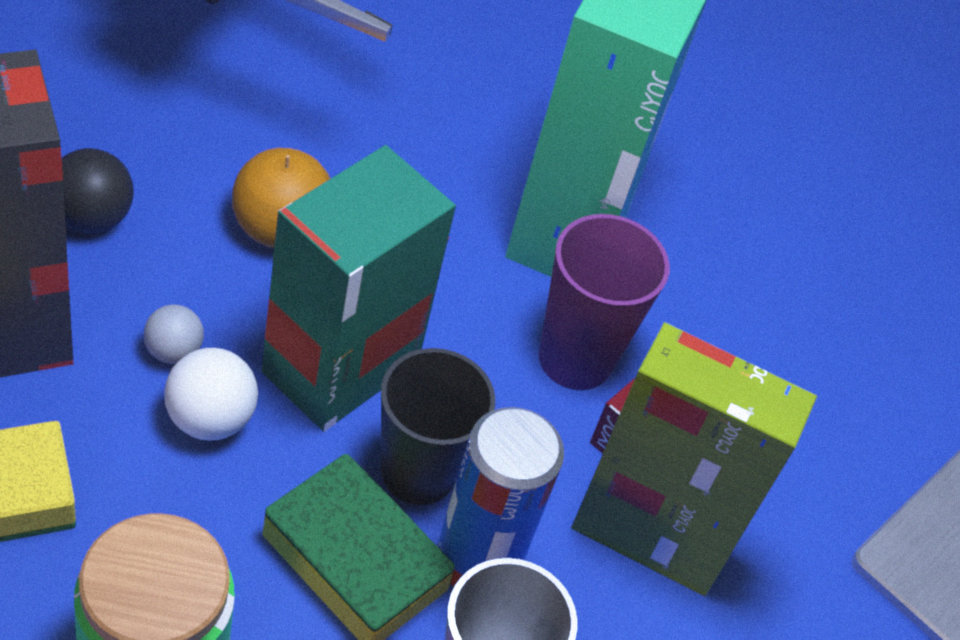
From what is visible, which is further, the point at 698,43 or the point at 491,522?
the point at 698,43

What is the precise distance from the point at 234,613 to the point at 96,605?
0.127m

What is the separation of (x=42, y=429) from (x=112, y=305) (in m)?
0.126

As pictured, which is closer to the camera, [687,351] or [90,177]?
[687,351]

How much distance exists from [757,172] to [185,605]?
59.6cm

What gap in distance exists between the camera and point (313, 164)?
1.067 m

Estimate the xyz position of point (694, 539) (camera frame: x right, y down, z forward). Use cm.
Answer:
(12.8, 13.1, 94.8)

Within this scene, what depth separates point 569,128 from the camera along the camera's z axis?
1009 mm

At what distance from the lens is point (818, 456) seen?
1.066m

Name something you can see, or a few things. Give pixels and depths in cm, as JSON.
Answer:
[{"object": "cup", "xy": [589, 320], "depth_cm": 99.2}, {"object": "box", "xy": [353, 283], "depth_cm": 89.4}]

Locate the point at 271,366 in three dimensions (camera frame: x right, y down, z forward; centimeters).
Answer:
(-13.3, 3.0, 101.5)

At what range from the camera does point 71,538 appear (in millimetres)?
939

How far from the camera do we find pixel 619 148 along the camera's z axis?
1.005 metres

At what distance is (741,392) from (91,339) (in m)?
0.424

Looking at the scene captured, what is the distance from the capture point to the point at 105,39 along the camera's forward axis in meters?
1.185

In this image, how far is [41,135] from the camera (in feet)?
2.768

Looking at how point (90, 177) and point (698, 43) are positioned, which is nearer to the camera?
point (90, 177)

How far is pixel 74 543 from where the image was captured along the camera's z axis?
3.074 ft
